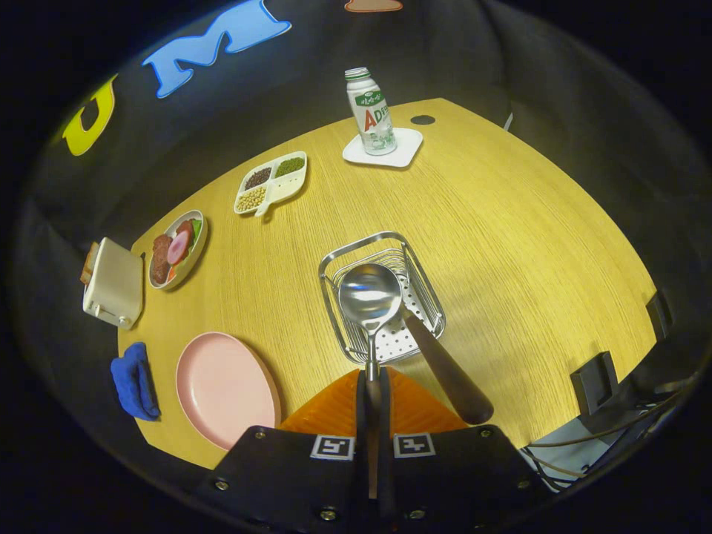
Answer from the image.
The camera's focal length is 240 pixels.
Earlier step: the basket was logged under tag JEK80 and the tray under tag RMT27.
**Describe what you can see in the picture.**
A gripper with orange fingers holds a metal utensil over a wire basket on a wooden table, with a pink dish, a blue cloth, a toaster, a bowl of food, a divided tray and a white bottle around it.

**What's the distance to the pink plate at column 224, row 386 from the camera position (inches)?**
Maybe 10.1 in.

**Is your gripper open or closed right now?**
My gripper is closed around the handle of a utensil.

**Estimate how far from the lens the metal spoon at column 369, row 295 is. [inches]**
It's 6.0 in away.

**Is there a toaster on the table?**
Yes, a white toaster is at the left edge of the table.

**Find the depth of the wooden table at column 524, row 245. [inches]**
Roughly 9.5 in.

**Assess if the bottle at column 370, row 111 is at a larger distance from the camera than the spot at pixel column 415, row 138. Yes or no?**
no

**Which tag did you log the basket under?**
I logged the basket under tag JEK80.

